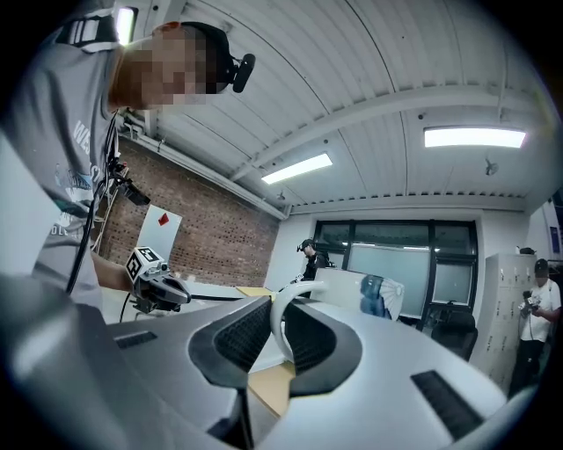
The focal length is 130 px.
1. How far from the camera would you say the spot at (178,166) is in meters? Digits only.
2.20
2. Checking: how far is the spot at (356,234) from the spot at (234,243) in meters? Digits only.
2.99
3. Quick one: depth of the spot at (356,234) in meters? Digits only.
2.95
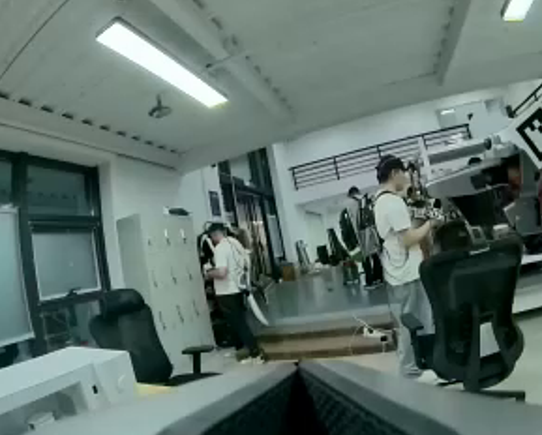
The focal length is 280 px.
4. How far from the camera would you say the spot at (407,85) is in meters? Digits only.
3.04
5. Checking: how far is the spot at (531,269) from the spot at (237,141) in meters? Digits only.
4.16
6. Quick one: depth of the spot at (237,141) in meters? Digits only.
3.96
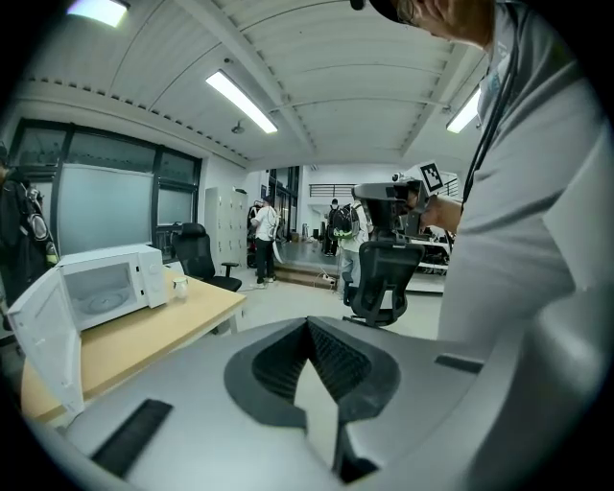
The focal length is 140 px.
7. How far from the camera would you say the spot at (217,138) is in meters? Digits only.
2.31
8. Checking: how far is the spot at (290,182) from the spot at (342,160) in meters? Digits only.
2.91
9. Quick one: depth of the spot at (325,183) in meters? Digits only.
5.22
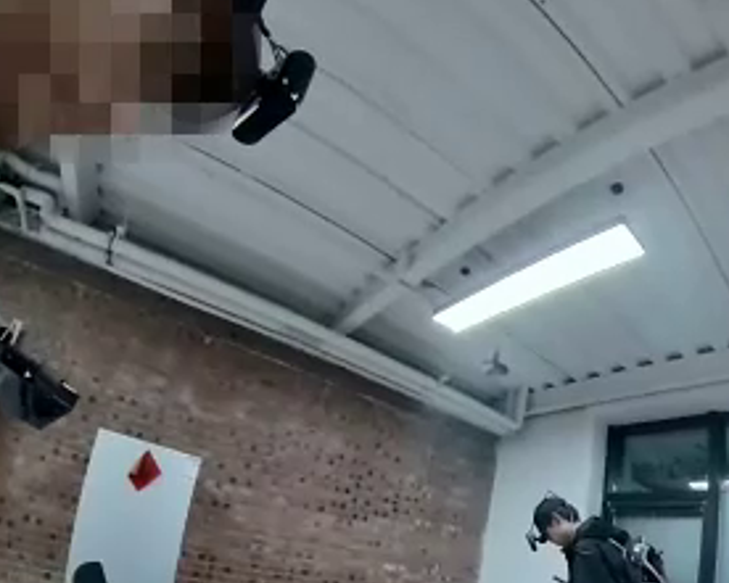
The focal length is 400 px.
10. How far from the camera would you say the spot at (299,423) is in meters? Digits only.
2.98
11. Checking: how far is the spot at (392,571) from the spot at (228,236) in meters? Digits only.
2.79
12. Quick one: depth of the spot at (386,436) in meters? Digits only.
3.24
